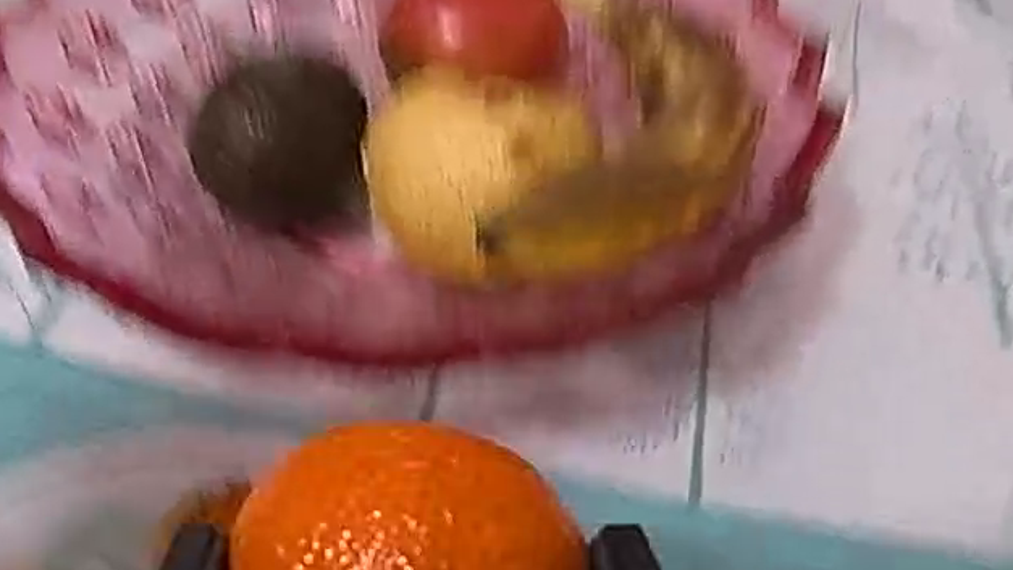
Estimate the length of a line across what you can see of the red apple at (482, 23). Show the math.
Physical span ≈ 6.2 cm
Edge pixels: (385, 20), (566, 27)
Span in the image = √((566 − 385)² + (27 − 20)²) = 181 px
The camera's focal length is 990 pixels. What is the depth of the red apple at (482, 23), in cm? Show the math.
Depth = focal length × physical span ÷ span in the image = 990 × 6.2 ÷ 181 = 33.9 cm
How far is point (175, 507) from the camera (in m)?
0.265
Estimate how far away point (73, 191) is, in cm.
28.2
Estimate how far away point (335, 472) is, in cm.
11.3
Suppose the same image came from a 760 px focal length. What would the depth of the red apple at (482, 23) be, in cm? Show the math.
Depth = focal length × physical span ÷ span in the image = 760 × 6.2 ÷ 181 = 26.0 cm
